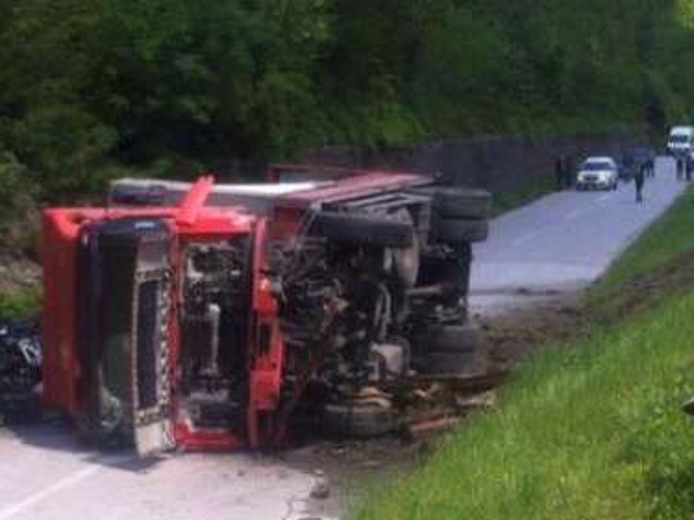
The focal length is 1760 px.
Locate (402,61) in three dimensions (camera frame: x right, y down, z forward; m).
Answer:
(1.52, -5.46, 48.99)

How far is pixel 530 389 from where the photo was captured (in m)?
15.7

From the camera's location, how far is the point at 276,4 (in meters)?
31.8

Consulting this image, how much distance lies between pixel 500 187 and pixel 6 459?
41.3 metres

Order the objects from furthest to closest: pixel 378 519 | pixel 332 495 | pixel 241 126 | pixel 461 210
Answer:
pixel 241 126
pixel 461 210
pixel 332 495
pixel 378 519

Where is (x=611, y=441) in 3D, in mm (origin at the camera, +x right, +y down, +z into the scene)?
(1548, 1063, 10397)

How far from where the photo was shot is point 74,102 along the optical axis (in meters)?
24.0

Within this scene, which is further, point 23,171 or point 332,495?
point 23,171

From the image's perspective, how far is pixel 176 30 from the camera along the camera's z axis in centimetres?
2780

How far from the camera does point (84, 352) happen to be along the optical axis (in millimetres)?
15432

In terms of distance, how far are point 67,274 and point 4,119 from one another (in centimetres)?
746

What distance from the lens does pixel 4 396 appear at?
16.4 m

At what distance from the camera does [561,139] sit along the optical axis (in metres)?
66.1

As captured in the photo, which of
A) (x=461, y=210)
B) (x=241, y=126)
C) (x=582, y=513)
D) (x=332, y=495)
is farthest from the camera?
(x=241, y=126)

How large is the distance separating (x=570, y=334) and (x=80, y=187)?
21.8ft

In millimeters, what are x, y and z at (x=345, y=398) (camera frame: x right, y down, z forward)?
(-17, 1256, 15953)

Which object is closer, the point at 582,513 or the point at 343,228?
the point at 582,513

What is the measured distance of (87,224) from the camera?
50.3ft

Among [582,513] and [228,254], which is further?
[228,254]

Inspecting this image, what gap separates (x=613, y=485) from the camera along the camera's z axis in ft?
29.7

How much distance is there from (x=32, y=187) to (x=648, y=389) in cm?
1228

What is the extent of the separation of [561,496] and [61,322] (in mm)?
7467

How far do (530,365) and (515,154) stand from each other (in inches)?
1600
